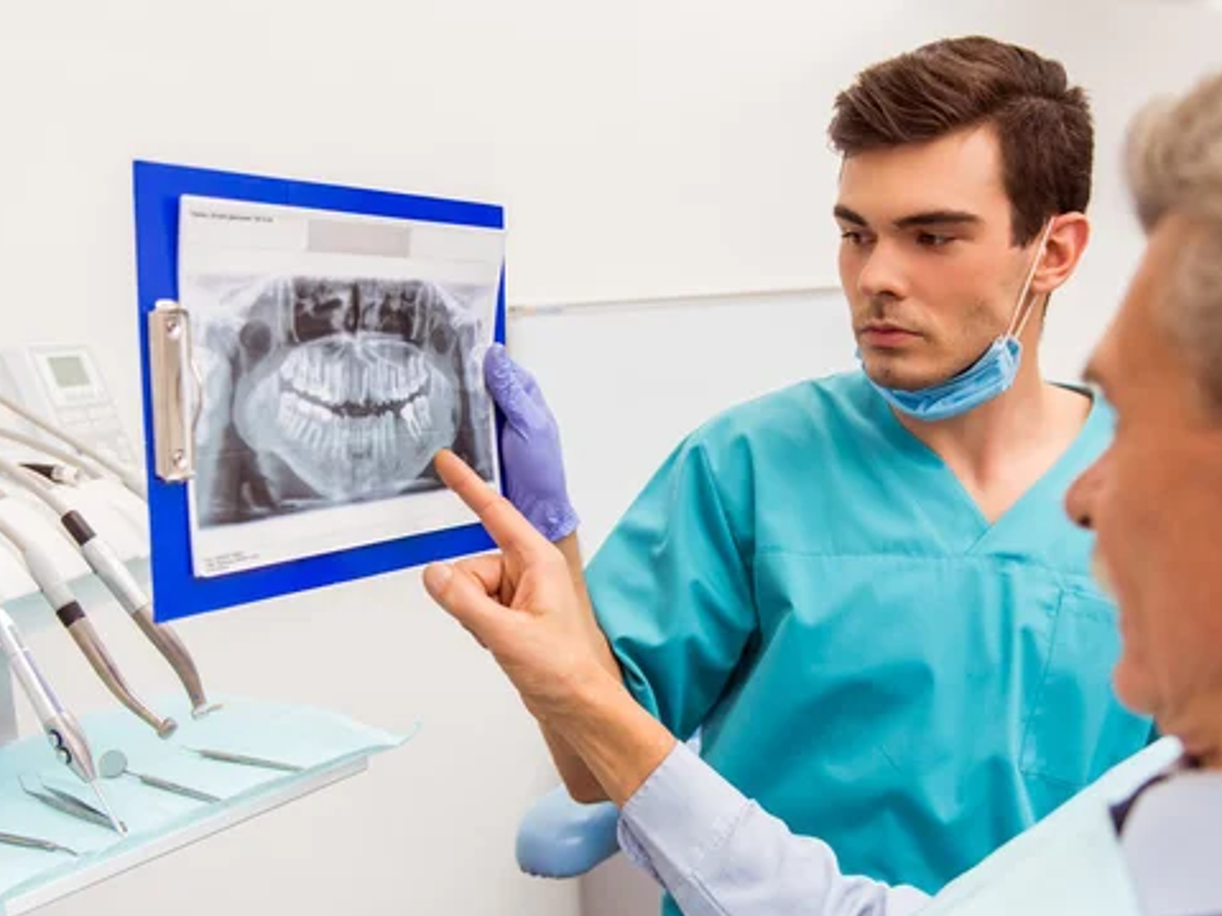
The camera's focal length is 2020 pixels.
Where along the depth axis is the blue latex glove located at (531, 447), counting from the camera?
approx. 133.3 cm

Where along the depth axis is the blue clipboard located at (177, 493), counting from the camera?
approx. 113.7 cm

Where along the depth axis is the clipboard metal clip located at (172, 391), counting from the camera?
approx. 112.2 cm

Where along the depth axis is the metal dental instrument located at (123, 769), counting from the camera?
approx. 116.1 cm

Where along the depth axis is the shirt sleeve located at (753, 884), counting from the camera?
approx. 123.3 cm

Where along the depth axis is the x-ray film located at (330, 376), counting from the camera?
approx. 122.7 cm

